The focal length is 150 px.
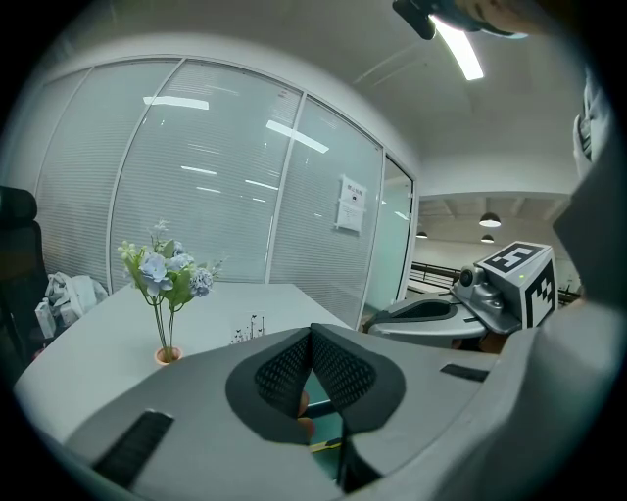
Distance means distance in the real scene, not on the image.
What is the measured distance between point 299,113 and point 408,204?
2.01 m

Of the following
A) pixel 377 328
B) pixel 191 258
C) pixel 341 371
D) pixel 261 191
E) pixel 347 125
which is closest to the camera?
pixel 341 371

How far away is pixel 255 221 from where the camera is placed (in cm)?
92.9

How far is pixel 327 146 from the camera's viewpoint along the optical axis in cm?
114.7

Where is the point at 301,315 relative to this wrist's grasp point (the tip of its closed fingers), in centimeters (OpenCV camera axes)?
(-6.5, 24.0, 52.0)

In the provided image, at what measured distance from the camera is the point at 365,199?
4.763ft

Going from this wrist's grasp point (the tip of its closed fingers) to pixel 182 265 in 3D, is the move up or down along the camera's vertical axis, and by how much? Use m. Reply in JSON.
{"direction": "up", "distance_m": 0.031}

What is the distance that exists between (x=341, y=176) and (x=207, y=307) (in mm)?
1370

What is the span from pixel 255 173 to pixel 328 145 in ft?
2.38

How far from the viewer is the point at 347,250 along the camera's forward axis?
4.574 ft

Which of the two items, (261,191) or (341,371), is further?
(261,191)

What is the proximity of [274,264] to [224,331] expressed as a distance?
2.135ft

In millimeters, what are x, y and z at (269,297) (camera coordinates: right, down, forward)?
(-240, 261, 768)

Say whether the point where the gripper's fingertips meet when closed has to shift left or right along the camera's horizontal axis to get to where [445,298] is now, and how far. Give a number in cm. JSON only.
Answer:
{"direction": "right", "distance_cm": 13.6}

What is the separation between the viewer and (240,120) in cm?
76.6

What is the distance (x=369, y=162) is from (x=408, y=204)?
1105 mm

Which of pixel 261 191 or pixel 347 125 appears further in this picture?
pixel 347 125

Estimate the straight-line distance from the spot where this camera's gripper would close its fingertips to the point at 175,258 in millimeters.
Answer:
230

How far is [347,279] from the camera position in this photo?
4.729 ft

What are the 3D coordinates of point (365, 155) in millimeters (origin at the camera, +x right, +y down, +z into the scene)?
(569, -1047, 1407)

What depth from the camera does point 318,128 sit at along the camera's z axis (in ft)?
3.55

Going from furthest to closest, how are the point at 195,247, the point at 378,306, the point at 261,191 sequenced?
the point at 378,306
the point at 261,191
the point at 195,247

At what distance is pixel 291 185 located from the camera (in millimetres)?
1032

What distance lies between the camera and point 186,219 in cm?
71.0

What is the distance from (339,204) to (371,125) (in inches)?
47.85

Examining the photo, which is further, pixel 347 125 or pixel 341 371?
pixel 347 125

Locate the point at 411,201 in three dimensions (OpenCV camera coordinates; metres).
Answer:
(1.597, -0.806, 2.087)
